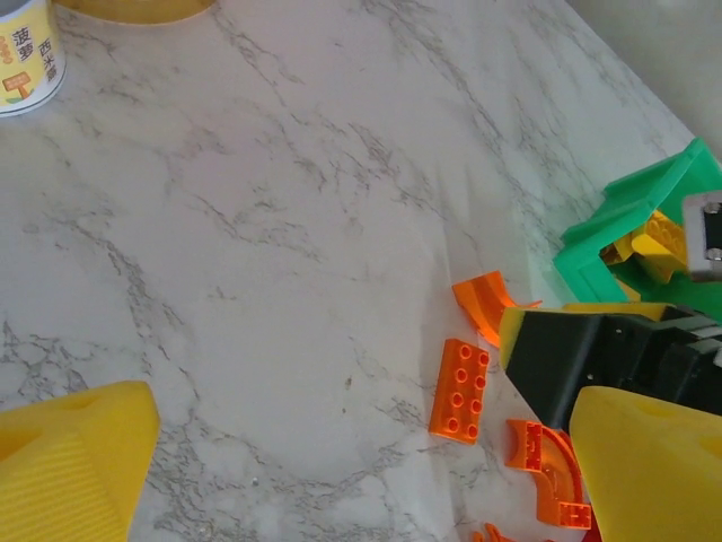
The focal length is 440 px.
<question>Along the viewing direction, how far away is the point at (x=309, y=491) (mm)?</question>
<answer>About 242 mm</answer>
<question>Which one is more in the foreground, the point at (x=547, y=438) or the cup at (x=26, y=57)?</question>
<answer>The cup at (x=26, y=57)</answer>
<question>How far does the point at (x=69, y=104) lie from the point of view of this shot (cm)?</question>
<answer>About 23.6 cm</answer>
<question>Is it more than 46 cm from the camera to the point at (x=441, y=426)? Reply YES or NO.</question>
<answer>NO</answer>
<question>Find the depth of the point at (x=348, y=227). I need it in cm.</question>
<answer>About 29.4 cm</answer>
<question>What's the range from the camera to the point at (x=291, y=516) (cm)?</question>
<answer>About 23.5 cm</answer>
